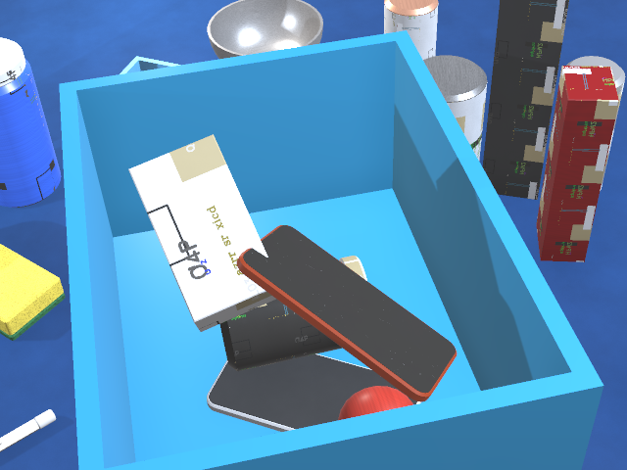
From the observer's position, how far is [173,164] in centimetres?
67.7

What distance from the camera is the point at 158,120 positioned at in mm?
837

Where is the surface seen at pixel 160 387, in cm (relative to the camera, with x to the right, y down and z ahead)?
(-12.4, 12.3, 78.2)

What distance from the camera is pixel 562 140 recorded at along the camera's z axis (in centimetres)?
77.9

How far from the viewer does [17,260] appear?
86.2 cm

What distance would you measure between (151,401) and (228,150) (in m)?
0.24

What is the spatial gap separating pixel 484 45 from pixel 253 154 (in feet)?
1.27

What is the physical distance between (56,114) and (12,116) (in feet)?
0.62

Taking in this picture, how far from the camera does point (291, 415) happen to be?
74.7cm

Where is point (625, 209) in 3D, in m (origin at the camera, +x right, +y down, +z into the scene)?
(0.295, -0.025, 0.919)

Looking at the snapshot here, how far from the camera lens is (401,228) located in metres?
0.91

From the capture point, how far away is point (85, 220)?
681mm

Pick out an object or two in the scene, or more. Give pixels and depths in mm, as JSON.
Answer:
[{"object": "bowl", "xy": [264, 26], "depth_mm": 1141}, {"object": "phone", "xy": [350, 311], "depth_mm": 663}, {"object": "box", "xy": [202, 230], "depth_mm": 669}]

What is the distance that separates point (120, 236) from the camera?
0.91 m

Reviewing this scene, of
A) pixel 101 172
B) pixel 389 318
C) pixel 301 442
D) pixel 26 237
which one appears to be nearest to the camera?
pixel 301 442

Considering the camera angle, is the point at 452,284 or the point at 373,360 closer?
the point at 373,360

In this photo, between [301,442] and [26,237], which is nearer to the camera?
[301,442]

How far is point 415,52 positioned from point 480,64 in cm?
30.6
